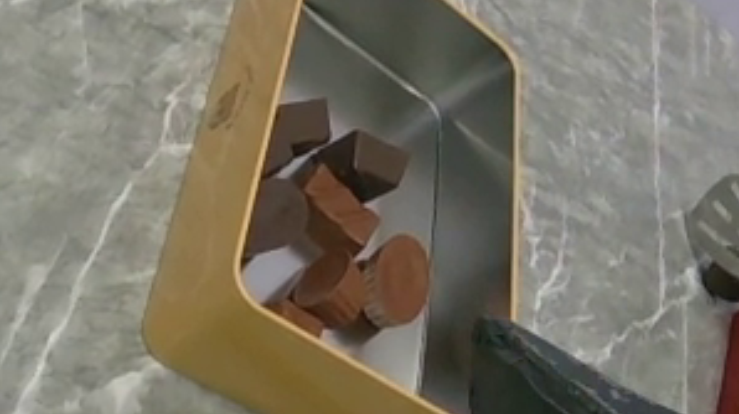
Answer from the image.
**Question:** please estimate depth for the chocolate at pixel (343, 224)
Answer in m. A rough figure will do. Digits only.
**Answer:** 0.36

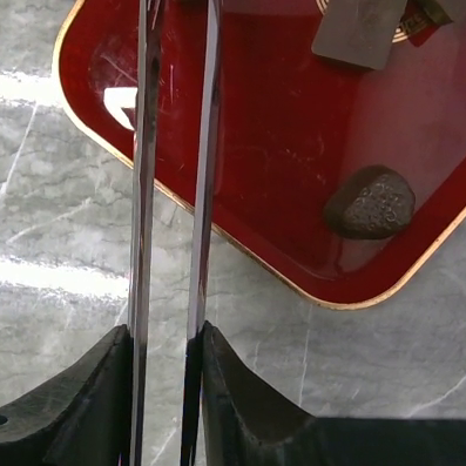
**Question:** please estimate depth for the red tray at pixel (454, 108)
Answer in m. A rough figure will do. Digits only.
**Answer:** 0.19

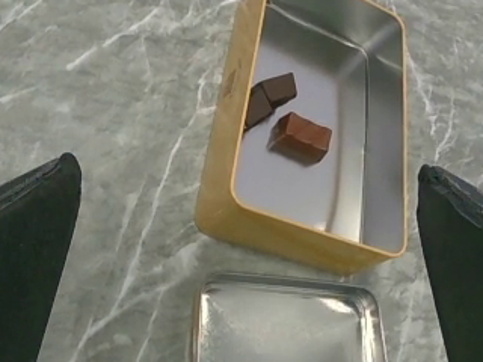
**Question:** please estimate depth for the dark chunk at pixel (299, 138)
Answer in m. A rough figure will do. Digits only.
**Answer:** 0.38

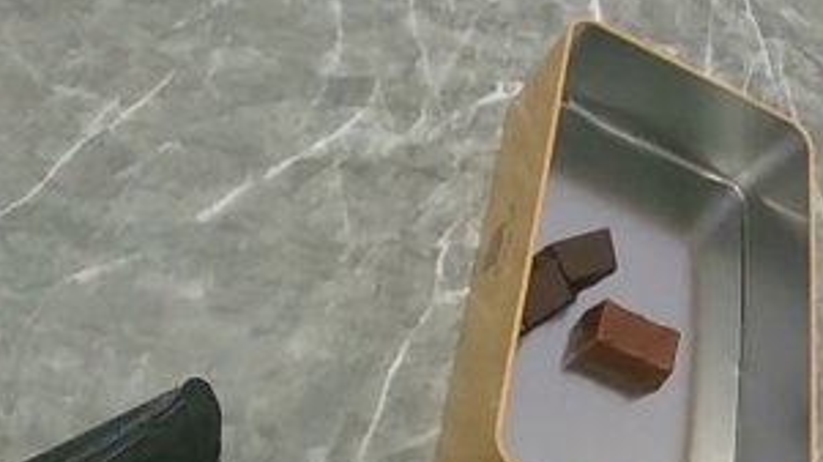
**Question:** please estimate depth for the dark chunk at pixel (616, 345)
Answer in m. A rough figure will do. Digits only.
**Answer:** 0.38

